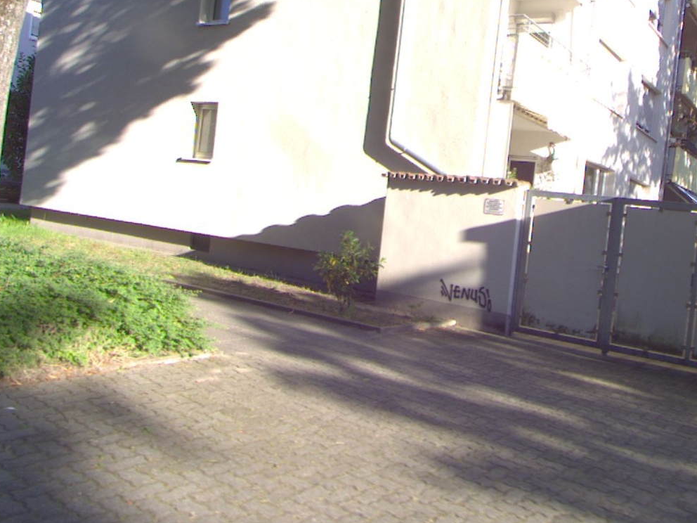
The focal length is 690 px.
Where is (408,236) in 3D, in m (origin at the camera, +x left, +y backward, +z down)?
(-0.90, -10.11, -0.35)

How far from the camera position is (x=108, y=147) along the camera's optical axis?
16778 mm

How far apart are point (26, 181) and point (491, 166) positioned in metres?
12.8

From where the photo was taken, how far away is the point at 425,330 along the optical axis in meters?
8.79

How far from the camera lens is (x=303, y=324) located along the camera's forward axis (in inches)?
337

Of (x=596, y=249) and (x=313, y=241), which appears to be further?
(x=313, y=241)

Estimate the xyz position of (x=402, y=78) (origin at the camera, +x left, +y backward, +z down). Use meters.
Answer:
(-0.95, -11.75, -3.01)

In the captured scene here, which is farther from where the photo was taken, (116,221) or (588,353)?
(116,221)

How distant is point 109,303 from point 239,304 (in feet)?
12.6

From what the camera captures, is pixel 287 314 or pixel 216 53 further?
pixel 216 53

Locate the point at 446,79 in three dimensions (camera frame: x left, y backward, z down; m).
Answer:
(-1.62, -11.21, -2.87)

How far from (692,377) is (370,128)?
6874mm

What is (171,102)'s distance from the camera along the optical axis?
15.4m

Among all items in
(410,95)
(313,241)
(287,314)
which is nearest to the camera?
(287,314)

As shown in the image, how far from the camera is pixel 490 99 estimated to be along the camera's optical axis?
36.2ft

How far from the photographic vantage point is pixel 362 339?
7.80m

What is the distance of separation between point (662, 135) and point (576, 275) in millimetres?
13680

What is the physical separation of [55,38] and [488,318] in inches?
554

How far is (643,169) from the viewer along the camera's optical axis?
18705 millimetres

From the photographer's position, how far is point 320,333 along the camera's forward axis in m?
8.00

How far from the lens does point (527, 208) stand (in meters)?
8.99

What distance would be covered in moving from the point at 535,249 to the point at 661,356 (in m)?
2.05

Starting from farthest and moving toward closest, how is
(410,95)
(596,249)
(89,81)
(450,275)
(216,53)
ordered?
(89,81)
(216,53)
(410,95)
(450,275)
(596,249)
